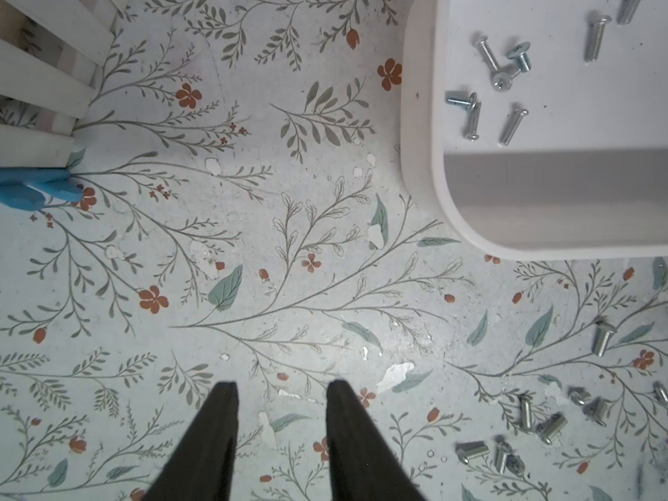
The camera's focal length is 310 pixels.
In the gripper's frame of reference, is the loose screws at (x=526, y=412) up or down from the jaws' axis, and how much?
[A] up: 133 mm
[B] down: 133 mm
B
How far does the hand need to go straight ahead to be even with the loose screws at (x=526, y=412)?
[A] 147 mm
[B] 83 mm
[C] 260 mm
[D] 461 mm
B
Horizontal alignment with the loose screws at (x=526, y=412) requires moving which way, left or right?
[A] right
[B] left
A
